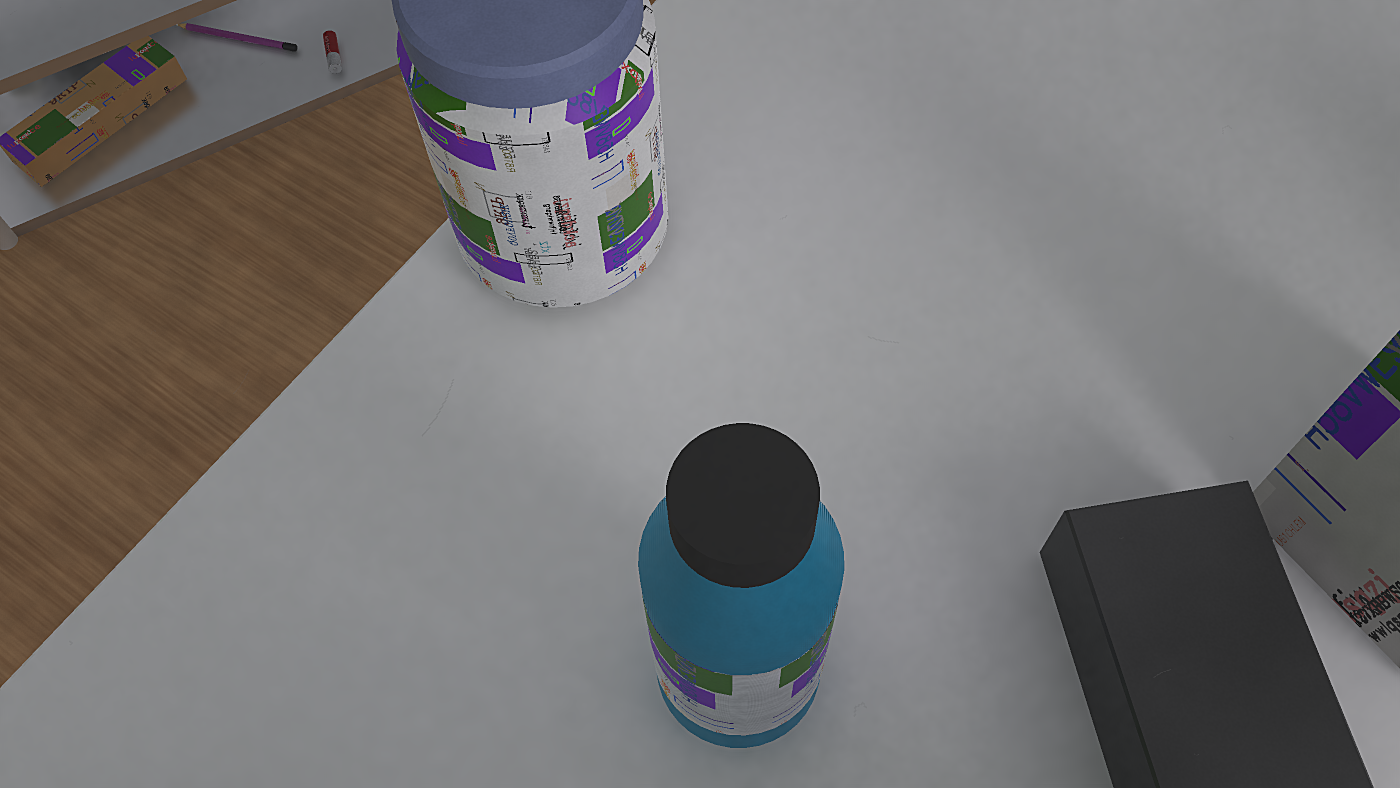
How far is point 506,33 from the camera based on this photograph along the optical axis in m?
0.316

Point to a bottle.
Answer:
(740, 585)

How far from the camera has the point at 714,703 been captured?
301 mm

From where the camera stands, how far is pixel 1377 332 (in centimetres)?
39.6

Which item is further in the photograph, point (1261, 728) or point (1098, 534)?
point (1098, 534)

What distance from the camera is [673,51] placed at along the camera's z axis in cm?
45.7

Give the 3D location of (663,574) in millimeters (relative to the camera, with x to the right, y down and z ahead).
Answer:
(-8, 38, 264)

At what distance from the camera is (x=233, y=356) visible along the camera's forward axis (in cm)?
119.8

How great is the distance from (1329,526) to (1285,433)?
0.048m

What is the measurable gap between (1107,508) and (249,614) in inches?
9.45

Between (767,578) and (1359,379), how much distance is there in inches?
6.23

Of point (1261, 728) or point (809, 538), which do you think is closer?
point (809, 538)

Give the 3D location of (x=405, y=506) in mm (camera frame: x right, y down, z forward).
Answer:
(-87, 33, 374)

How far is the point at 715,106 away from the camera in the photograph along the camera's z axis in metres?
0.444

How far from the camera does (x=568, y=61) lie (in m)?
0.312

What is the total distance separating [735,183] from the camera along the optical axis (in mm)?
428

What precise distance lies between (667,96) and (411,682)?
0.221 meters

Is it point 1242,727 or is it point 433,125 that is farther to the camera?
point 433,125
